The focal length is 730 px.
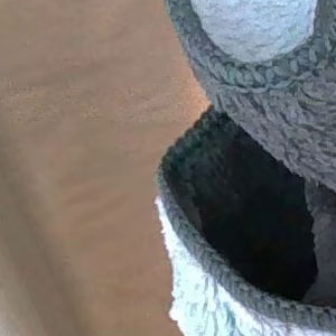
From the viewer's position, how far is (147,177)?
0.54 meters

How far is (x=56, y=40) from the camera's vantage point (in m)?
0.48

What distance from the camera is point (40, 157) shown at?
544 millimetres

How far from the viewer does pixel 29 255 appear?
57.4 cm

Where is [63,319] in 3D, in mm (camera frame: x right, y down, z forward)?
(-79, 121, 617)

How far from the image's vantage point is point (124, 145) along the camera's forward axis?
1.714ft

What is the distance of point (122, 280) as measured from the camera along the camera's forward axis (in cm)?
60.9

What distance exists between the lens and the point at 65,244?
595 millimetres

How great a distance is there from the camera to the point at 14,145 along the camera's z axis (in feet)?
1.77

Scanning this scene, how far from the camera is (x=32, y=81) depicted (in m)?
0.51
